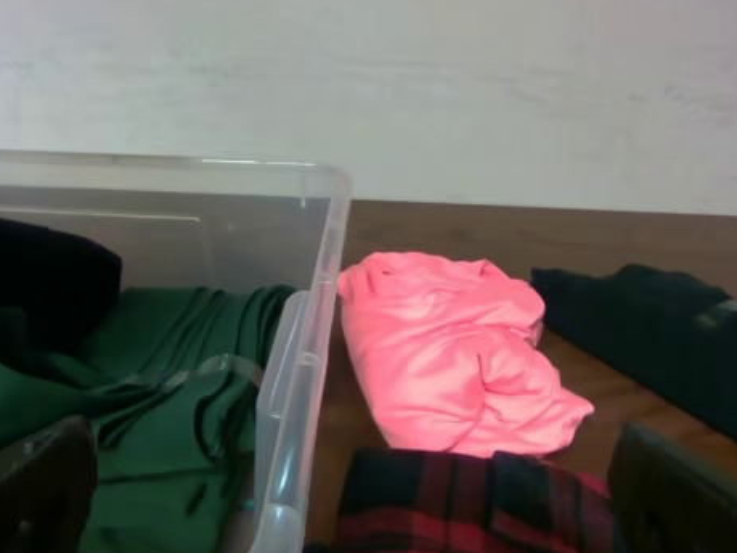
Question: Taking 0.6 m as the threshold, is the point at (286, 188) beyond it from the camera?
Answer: no

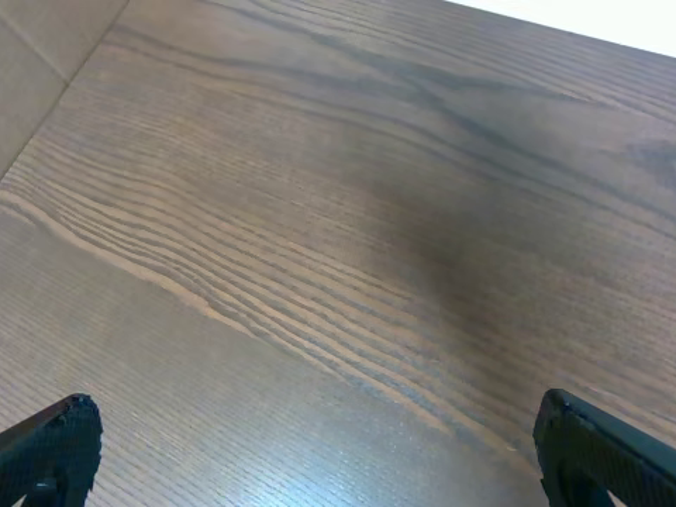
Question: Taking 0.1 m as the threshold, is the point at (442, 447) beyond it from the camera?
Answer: yes

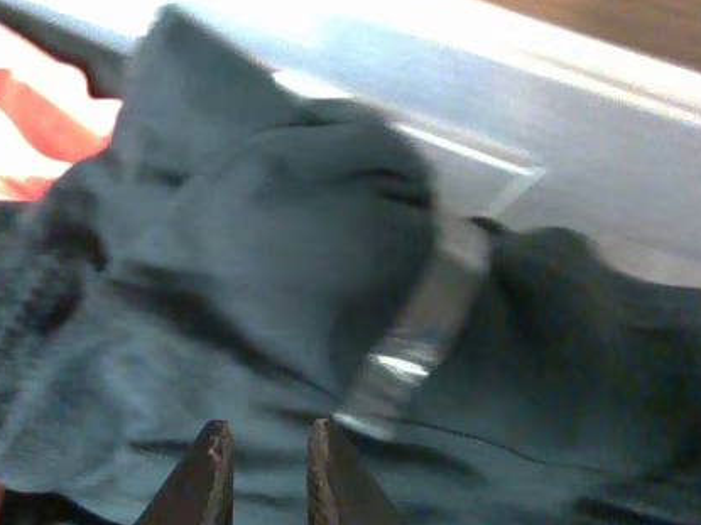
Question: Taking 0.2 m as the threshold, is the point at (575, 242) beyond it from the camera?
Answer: no

